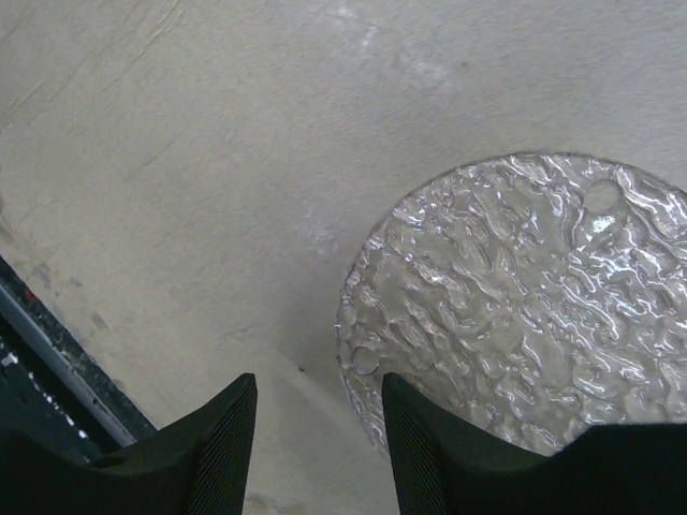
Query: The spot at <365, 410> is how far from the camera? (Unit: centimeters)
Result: 16.0
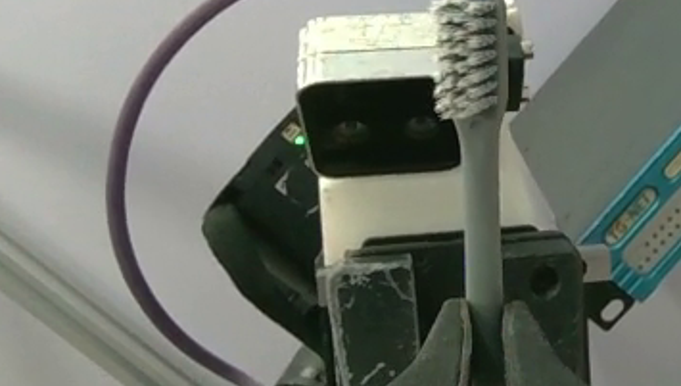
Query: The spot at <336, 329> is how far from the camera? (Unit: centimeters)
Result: 21.1
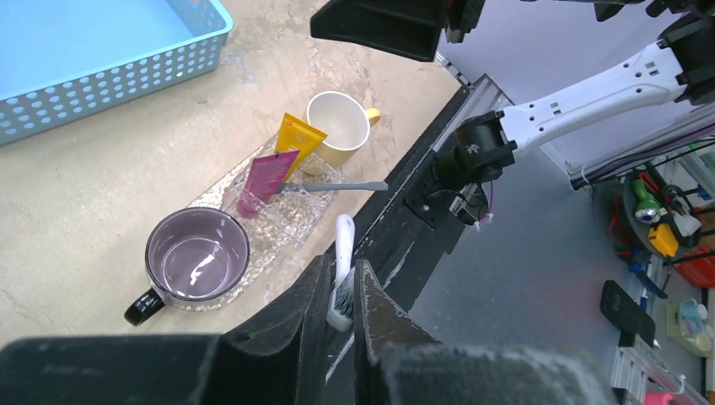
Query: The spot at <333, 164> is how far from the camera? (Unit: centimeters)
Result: 45.3
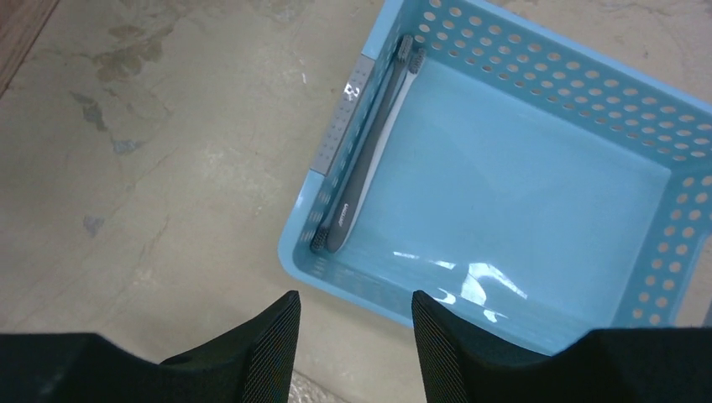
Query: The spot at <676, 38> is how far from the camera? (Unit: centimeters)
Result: 32.7
